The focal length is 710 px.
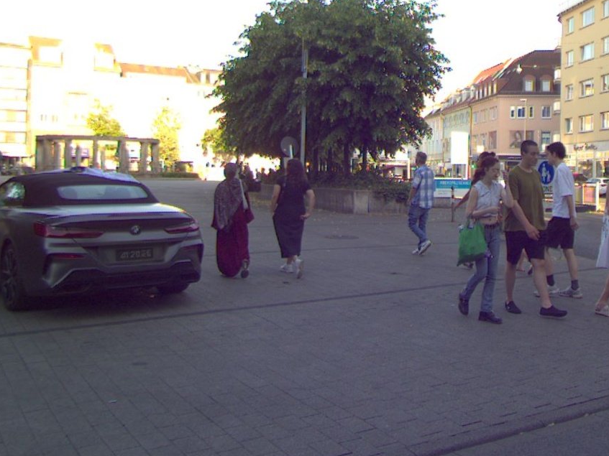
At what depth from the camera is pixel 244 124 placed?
2699 centimetres

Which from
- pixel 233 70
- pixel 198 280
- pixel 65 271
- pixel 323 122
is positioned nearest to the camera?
pixel 65 271

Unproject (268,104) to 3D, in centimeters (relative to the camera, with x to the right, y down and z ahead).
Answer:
(-121, -412, 2457)

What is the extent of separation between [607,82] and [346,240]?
5141 centimetres

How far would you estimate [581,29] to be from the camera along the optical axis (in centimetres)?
6139

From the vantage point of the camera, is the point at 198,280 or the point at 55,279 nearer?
the point at 55,279

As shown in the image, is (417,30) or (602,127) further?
(602,127)

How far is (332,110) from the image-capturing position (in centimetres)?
2070

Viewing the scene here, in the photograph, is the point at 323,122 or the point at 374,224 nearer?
the point at 374,224

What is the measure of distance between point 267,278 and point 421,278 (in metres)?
1.97

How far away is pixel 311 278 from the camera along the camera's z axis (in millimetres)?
9220

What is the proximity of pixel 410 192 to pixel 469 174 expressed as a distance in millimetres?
4876

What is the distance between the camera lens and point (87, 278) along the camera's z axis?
730cm

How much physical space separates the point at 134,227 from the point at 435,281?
3671 millimetres

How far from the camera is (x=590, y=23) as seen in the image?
195 feet

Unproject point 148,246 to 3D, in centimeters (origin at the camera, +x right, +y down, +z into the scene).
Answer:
(-157, 17, 758)

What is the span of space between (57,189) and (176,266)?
141 centimetres

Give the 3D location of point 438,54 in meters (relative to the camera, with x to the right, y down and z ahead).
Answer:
(4.07, -5.04, 20.72)

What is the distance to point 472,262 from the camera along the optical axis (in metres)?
7.24

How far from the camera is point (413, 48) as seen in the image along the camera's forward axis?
20521mm

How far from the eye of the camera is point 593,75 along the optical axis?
59143 millimetres

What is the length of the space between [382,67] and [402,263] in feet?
36.5

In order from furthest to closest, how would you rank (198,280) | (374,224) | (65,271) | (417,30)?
(417,30) > (374,224) > (198,280) > (65,271)
